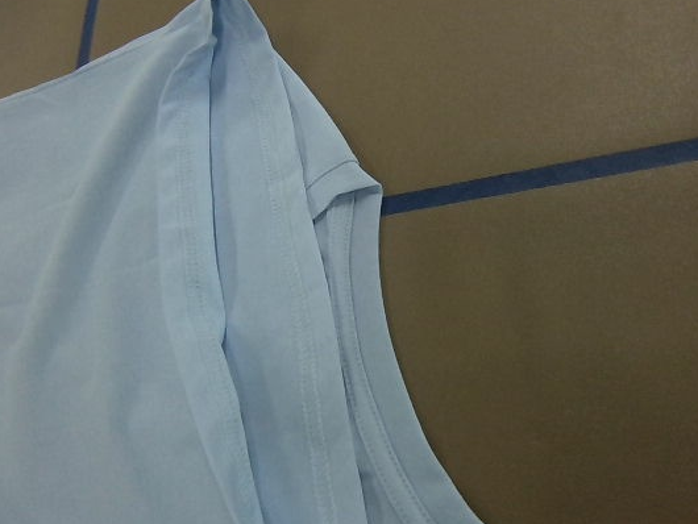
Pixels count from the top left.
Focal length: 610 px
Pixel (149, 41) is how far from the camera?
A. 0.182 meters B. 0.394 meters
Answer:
B. 0.394 meters
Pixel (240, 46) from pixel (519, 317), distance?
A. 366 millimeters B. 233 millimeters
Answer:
B. 233 millimeters
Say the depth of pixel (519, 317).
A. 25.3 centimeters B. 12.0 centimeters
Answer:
A. 25.3 centimeters
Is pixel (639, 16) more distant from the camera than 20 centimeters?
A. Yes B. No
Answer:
A. Yes
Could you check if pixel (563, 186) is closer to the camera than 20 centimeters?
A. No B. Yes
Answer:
A. No
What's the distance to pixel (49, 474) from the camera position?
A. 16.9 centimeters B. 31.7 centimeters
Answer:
B. 31.7 centimeters
